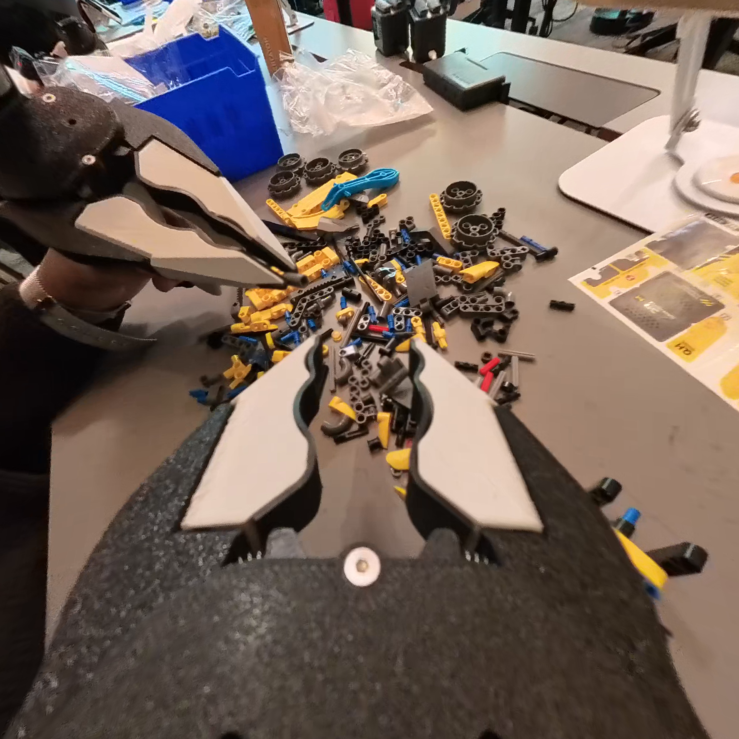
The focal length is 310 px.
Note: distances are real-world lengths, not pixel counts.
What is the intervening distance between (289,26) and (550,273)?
3.982 feet

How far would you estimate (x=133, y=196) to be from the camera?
173 millimetres

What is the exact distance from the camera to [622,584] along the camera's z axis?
0.175 ft

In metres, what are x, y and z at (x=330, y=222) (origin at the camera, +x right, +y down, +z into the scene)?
(-0.039, -0.144, 0.304)

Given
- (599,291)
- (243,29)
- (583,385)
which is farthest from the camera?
(243,29)

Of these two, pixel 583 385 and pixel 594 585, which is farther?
pixel 583 385

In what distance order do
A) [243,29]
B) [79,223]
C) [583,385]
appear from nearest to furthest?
[79,223] → [583,385] → [243,29]

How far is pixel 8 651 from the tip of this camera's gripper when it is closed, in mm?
255

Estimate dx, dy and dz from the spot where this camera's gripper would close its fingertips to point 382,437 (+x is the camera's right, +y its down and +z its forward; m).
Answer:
(0.008, 0.058, 0.044)

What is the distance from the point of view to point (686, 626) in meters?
0.14

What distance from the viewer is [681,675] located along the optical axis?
128 millimetres

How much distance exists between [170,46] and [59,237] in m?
0.48

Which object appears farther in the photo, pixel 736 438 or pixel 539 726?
pixel 736 438

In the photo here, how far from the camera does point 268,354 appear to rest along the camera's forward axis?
0.824 ft

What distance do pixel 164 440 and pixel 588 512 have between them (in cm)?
25.7

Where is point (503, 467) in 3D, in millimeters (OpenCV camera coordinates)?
(32, 23, 74)

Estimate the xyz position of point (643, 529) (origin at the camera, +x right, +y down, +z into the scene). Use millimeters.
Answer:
(137, 80, 155)

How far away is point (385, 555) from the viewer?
6.63 inches

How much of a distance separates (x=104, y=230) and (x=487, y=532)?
8.08 inches

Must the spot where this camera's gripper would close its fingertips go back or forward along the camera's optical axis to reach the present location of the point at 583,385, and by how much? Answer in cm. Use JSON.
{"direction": "forward", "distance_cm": 4.4}

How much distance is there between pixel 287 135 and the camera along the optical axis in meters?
0.46

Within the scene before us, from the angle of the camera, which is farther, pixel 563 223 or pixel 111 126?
pixel 563 223

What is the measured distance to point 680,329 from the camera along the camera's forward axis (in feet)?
0.67

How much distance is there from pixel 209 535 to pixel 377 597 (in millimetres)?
34

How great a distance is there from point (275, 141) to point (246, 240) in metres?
0.32

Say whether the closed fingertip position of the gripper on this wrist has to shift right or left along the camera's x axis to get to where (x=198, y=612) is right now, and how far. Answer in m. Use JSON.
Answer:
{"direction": "left", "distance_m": 0.026}

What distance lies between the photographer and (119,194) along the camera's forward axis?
175 mm
